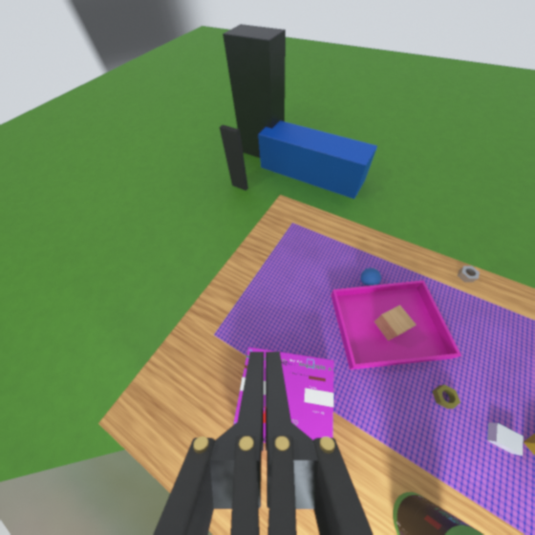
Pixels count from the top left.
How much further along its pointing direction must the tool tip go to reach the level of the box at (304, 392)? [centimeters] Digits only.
19.8
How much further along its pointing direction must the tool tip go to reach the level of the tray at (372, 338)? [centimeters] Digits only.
29.9
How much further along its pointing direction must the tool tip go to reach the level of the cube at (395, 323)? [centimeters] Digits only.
28.0
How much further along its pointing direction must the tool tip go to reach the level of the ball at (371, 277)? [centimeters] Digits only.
36.2
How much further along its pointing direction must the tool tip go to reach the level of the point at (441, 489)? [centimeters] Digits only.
13.3
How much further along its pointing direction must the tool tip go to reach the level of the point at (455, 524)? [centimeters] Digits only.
5.5
